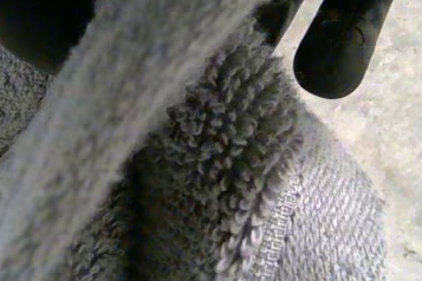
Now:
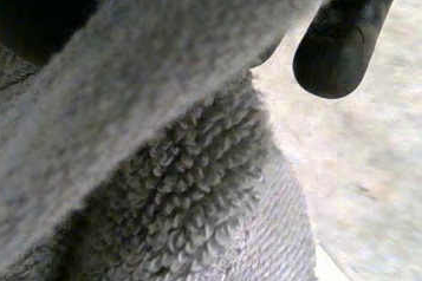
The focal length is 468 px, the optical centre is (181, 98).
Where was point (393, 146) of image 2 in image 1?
out of view
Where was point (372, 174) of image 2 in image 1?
[420, 235]
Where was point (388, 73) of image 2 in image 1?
out of view
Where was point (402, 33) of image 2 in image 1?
out of view
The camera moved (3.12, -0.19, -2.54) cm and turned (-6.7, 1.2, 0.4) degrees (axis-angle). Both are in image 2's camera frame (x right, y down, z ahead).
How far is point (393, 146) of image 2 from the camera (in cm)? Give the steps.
In image 1: out of view, so can't triangulate
Depth ≈ 62.9 cm
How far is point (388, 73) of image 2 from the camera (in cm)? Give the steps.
In image 1: out of view, so can't triangulate
Depth ≈ 62.0 cm
